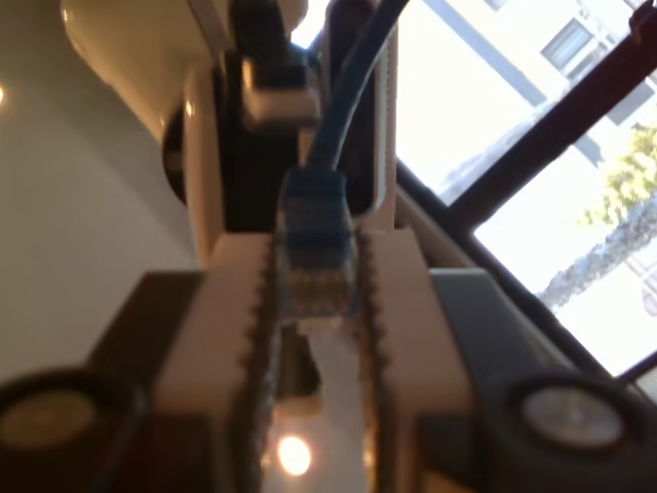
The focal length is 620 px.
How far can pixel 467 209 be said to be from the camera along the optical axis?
235.2 cm

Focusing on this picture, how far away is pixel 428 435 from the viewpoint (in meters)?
0.068

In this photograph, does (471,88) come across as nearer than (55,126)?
No

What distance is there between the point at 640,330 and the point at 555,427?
2.759 metres

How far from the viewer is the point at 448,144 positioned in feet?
7.974

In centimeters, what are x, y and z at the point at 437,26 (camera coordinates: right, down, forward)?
(43.5, -87.3, 245.1)

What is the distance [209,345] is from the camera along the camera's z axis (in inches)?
3.23

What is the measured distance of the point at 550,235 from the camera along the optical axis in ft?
7.996

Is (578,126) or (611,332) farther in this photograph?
(611,332)

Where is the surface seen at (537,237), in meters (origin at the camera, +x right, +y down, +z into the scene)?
(0.818, -0.049, 2.430)

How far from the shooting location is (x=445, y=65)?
95.97 inches

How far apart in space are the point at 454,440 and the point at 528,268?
8.316 feet

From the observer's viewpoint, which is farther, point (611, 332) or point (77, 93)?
point (611, 332)

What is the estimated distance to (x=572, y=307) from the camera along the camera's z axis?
101.73 inches

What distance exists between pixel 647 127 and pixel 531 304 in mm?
759

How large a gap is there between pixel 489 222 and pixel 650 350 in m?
0.841

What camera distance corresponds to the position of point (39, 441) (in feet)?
0.206
